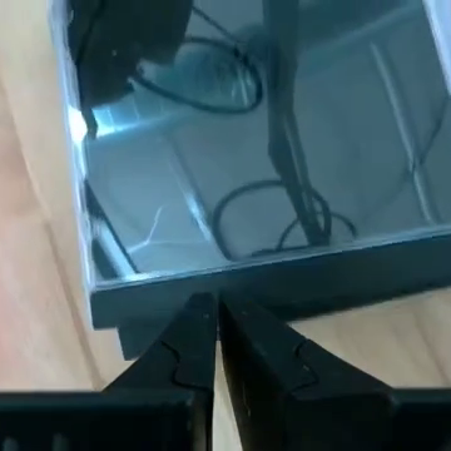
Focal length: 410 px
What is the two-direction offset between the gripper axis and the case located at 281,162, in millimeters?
right by 24 mm and up by 31 mm
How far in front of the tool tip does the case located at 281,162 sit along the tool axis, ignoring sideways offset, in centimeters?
approx. 3.3 cm
